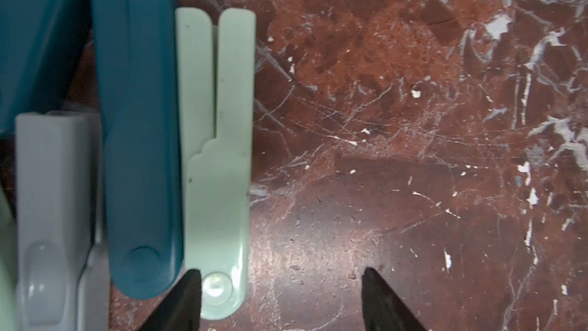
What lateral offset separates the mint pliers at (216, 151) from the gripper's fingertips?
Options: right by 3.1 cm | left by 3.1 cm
left by 3.1 cm
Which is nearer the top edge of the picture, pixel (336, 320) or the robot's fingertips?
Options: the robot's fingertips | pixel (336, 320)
the robot's fingertips
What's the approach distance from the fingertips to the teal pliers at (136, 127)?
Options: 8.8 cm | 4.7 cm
4.7 cm
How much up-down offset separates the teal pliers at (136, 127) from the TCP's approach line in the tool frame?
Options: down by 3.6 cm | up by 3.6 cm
up by 3.6 cm
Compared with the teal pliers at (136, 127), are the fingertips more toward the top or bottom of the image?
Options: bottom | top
bottom
